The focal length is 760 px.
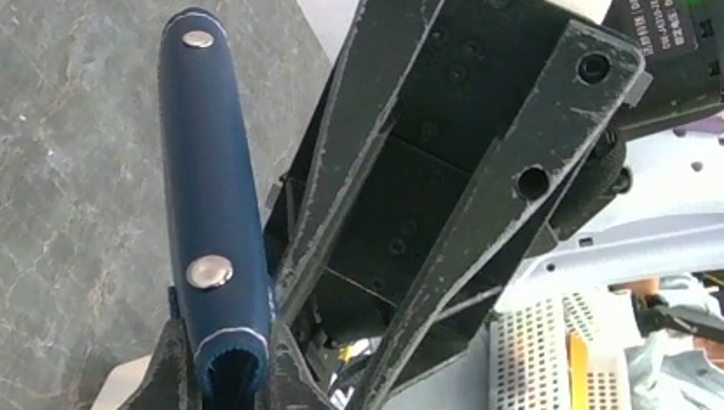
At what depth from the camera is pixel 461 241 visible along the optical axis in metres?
0.193

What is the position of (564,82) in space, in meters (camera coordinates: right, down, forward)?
(0.050, -0.031, 0.203)

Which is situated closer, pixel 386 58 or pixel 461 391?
pixel 386 58

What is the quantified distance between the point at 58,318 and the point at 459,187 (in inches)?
9.55

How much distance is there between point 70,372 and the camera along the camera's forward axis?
36.6 cm

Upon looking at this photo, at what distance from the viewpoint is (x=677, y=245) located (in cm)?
48.2

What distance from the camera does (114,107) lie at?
0.452m

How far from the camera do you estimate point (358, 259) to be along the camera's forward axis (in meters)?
0.230

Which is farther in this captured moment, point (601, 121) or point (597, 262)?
point (597, 262)

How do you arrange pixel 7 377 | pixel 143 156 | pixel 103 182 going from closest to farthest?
pixel 7 377
pixel 103 182
pixel 143 156

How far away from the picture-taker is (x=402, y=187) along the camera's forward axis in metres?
0.226

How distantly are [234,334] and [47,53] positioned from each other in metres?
0.360

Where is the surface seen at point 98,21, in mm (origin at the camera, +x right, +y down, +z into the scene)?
(-166, -115, 459)

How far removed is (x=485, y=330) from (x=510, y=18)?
808 millimetres

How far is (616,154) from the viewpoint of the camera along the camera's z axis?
33.0cm

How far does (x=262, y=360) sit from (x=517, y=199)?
10.6 centimetres

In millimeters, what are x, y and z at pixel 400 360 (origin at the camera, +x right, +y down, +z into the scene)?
(8, 37, 179)

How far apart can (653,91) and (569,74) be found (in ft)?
0.303

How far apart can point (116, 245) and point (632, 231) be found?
1.011ft

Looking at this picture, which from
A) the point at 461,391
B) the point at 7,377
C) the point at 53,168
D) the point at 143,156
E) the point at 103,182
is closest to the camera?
the point at 7,377

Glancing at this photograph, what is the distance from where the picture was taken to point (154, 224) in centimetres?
45.8

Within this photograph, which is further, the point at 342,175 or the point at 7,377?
the point at 7,377

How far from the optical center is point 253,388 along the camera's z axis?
0.106 m
